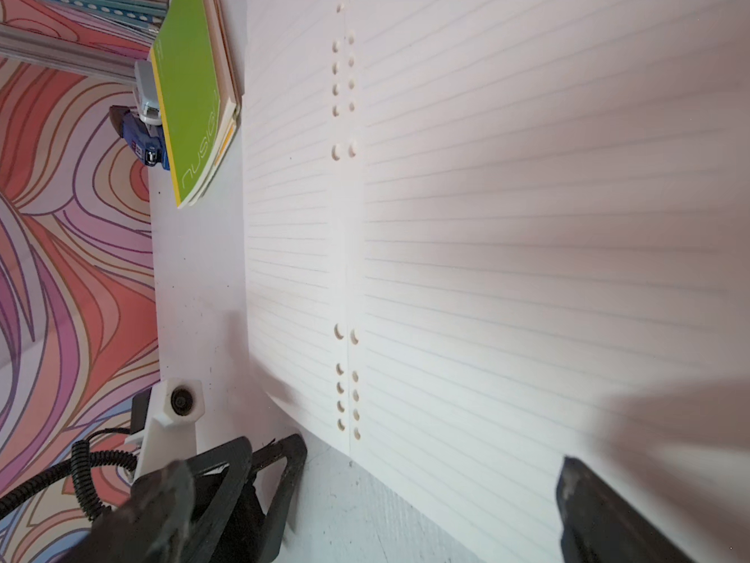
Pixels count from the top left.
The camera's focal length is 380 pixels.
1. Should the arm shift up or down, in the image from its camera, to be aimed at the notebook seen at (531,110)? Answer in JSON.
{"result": "up"}
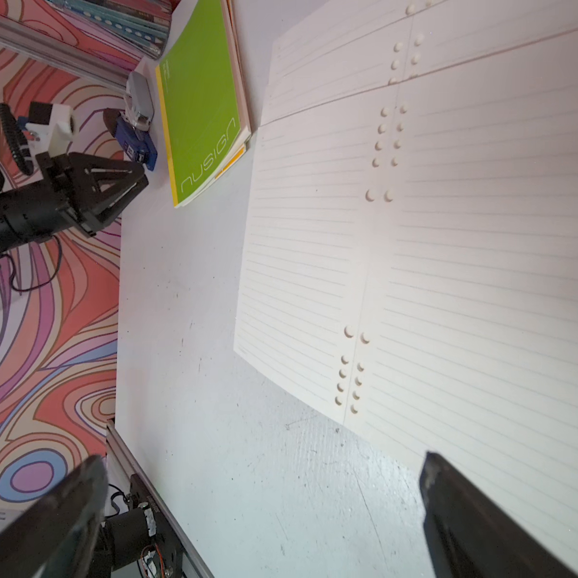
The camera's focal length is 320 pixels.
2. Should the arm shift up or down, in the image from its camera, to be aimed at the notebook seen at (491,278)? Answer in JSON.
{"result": "up"}
